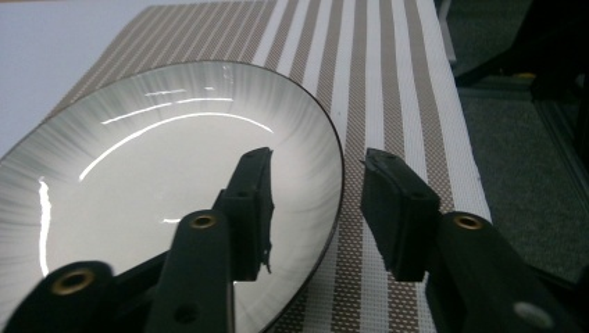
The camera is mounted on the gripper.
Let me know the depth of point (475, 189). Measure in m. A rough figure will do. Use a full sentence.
Measured from the camera, point (475, 189) is 0.16 m away.

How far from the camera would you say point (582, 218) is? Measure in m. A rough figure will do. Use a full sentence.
The camera is separated from point (582, 218) by 0.89 m.

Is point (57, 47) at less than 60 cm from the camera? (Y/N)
Y

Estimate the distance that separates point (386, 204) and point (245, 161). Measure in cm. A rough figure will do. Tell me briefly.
Straight-line distance, point (386, 204) to point (245, 161): 4 cm.

